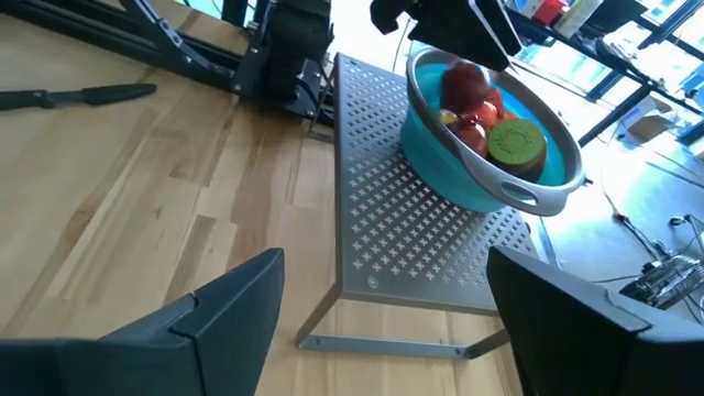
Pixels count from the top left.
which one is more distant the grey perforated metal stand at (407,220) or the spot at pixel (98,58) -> The spot at pixel (98,58)
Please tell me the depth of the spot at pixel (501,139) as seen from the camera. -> 319mm
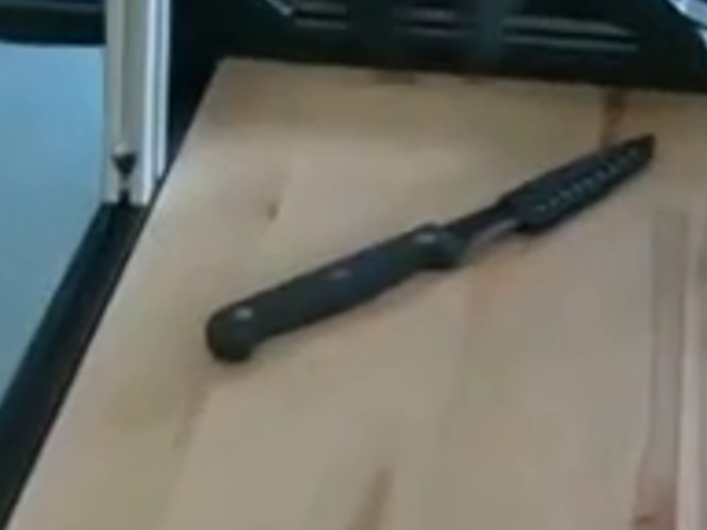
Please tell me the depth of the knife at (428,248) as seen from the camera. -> 503mm
